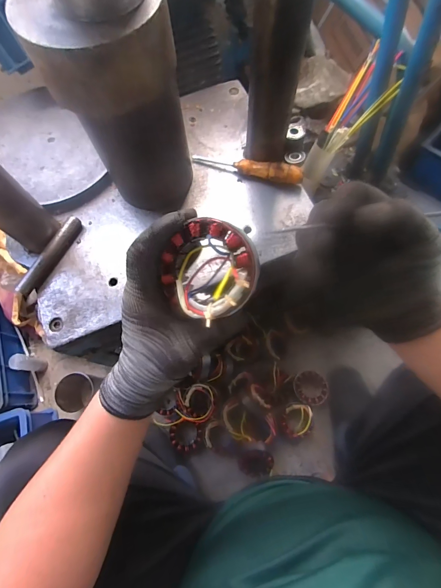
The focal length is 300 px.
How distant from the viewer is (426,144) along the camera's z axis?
2.991ft

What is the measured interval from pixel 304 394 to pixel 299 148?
1.909 feet

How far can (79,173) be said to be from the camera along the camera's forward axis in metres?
0.501

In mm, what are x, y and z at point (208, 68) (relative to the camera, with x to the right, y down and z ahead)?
(-26, -494, 658)

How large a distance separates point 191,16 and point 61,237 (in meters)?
0.517

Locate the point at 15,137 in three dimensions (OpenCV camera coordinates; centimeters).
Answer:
(-36.1, -27.5, 52.9)

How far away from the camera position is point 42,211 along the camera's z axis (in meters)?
0.452

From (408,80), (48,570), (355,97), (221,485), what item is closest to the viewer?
(48,570)

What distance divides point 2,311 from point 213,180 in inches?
26.87

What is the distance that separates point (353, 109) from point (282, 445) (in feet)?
2.413

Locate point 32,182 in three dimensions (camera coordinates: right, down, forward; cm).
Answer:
(-31.0, -18.3, 49.4)

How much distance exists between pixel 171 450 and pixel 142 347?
591mm

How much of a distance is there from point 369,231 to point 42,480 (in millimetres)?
355

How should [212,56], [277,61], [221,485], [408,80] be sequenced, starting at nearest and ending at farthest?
[277,61] → [408,80] → [212,56] → [221,485]

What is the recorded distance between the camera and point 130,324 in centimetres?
26.0

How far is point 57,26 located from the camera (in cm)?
26.9

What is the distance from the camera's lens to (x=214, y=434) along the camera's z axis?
2.469ft

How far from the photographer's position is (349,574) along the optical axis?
0.844ft

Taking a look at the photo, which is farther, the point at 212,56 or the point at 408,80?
the point at 212,56

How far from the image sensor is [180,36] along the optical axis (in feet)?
1.974

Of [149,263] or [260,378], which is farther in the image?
[260,378]

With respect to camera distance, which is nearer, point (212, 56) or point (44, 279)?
point (44, 279)

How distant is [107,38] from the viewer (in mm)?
262
